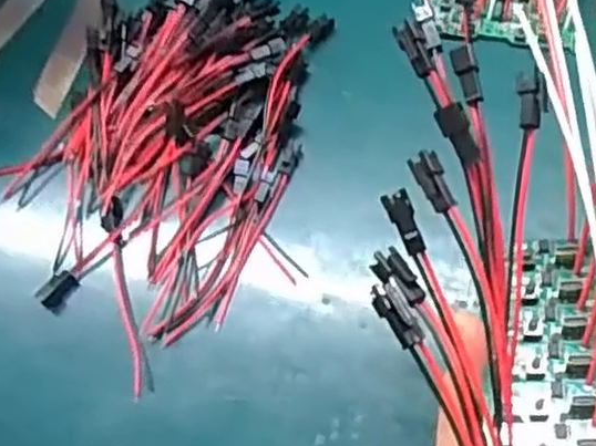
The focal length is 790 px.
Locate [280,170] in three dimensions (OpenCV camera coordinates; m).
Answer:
(-0.008, -0.025, 0.403)

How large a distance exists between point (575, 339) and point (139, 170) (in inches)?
9.36

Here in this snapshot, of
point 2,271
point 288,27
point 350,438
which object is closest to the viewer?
point 350,438

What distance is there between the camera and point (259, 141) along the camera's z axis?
406 mm

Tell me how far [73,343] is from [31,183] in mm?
87

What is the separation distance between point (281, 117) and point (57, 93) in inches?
4.63

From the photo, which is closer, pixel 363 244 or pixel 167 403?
pixel 167 403

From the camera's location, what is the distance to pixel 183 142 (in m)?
0.408

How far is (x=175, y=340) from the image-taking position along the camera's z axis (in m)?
0.371

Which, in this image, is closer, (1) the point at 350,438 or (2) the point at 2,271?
(1) the point at 350,438

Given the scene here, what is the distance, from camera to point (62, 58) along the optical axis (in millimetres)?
445

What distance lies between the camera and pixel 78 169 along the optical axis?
406 mm

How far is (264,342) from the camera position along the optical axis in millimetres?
367

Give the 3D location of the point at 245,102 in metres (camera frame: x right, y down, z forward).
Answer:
(-0.025, -0.060, 0.415)

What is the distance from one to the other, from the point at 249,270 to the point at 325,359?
58 millimetres

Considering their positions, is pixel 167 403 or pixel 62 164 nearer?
pixel 167 403

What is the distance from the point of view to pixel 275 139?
407 mm

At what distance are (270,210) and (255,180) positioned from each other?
1.6cm

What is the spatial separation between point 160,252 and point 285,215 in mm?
62

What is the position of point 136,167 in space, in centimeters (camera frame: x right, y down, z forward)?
(-7.7, -2.6, 40.8)

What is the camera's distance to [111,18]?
445 millimetres

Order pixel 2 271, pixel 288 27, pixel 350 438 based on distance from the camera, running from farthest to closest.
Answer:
pixel 288 27
pixel 2 271
pixel 350 438

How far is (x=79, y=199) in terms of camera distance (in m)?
0.405
